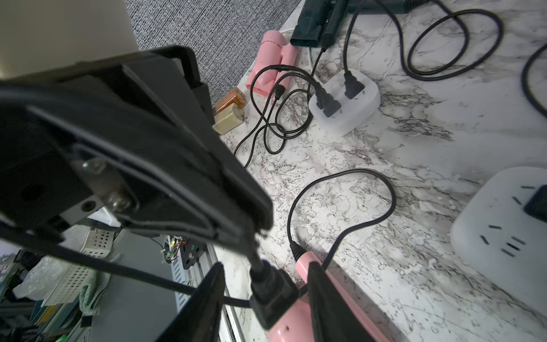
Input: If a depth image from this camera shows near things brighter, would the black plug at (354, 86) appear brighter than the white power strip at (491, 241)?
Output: No
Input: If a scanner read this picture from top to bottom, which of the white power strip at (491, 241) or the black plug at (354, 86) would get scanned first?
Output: The black plug
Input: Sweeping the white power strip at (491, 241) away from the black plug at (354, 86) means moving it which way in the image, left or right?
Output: Right
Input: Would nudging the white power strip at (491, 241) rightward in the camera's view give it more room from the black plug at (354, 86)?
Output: Yes
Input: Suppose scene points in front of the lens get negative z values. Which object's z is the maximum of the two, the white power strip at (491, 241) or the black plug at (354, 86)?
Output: The white power strip
